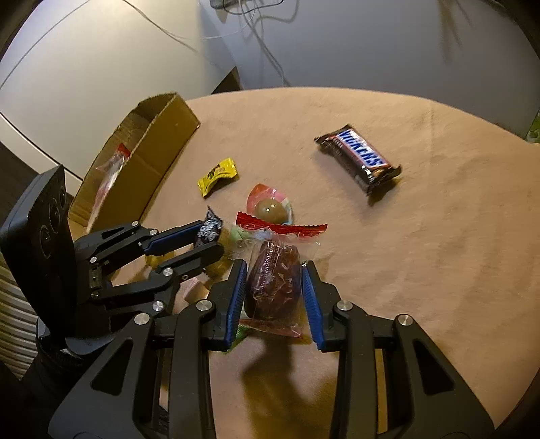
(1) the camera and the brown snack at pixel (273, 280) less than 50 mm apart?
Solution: no
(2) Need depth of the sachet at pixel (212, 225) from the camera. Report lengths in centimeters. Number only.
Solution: 16.2
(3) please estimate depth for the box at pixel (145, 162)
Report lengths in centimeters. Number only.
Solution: 22.0
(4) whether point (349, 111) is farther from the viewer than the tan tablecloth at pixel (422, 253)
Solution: yes
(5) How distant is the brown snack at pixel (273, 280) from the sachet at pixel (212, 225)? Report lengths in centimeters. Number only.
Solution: 8.2
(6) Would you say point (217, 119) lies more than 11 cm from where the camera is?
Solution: yes
